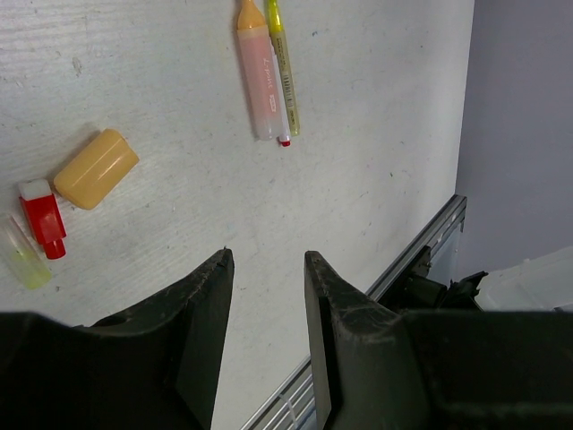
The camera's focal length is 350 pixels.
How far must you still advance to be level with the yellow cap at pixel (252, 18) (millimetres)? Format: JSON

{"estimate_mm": 166}

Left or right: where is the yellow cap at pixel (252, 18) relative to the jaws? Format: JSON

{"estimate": "left"}

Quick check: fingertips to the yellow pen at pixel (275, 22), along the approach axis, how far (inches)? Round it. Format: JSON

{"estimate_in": 7}

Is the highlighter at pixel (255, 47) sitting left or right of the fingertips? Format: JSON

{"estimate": "left"}

